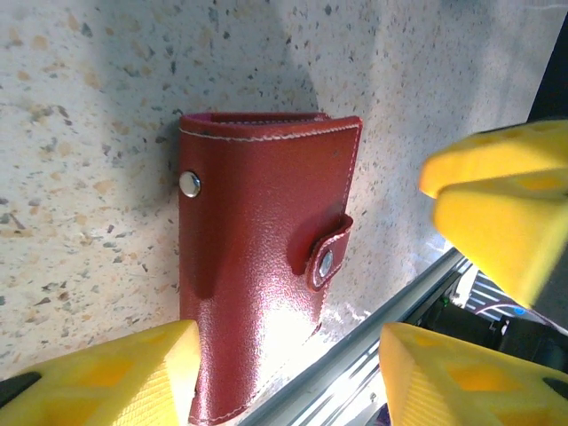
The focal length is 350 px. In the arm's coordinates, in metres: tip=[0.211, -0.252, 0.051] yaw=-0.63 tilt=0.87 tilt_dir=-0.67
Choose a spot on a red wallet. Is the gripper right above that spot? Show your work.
Red wallet: at (257, 284)
Going straight down, the gripper lands at: (240, 306)
Gap right in the picture ≈ 0.007 m
Gap up in the picture ≈ 0.004 m
Picture right, in the arm's axes = (cos(yaw), sin(yaw)) = (cos(-0.63), sin(-0.63)) = (0.808, -0.589)
Picture up, in the arm's axes = (-sin(yaw), cos(yaw)) = (0.589, 0.808)
Move = gap right × picture right + gap up × picture up = 0.007 × (0.808, -0.589) + 0.004 × (0.589, 0.808) = (0.008, -0.001) m
Goal = tip + move = (0.211, -0.252) + (0.008, -0.001) = (0.219, -0.253) m
Length of the move = √(0.008² + (-0.001)²) = 0.008 m
Lined up (within 0.02 m)? 0.008 < 0.02, so yes
